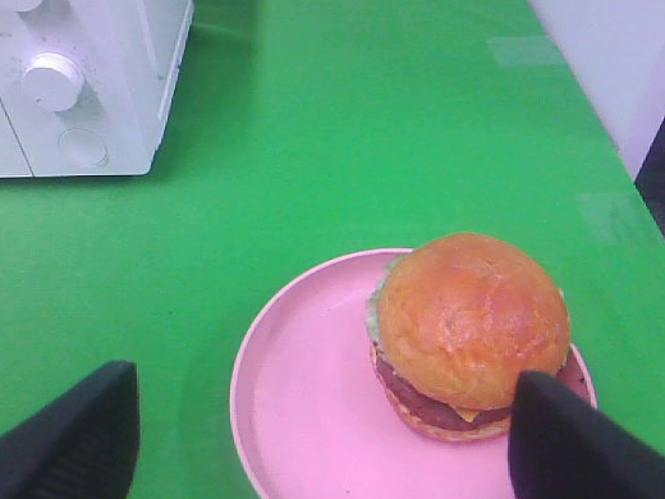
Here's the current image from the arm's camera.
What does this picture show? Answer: A burger sits on a pink plate on a green surface, with part of a white object with round knobs behind it and dark, blurry gripper fingers at the bottom edge.
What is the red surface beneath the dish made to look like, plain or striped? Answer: The surface beneath the dish is green, not red, and it looks mostly plain.
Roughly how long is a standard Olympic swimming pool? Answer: An Olympic swimming pool is 50 metres long.
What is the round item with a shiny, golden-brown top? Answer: It is a burger in a bun.
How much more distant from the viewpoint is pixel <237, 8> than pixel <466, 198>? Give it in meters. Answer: about 0.214 m
